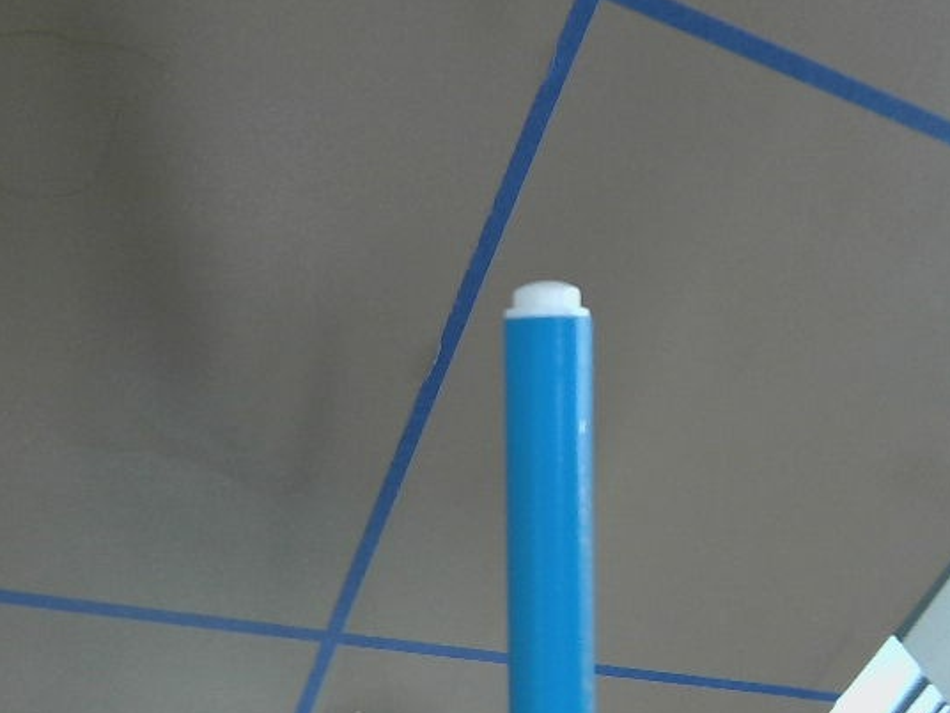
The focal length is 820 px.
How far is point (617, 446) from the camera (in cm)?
45.3
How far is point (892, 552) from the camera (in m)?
0.530
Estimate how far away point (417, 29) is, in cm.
33.5
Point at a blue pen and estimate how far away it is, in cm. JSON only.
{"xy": [546, 320], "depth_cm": 12.8}
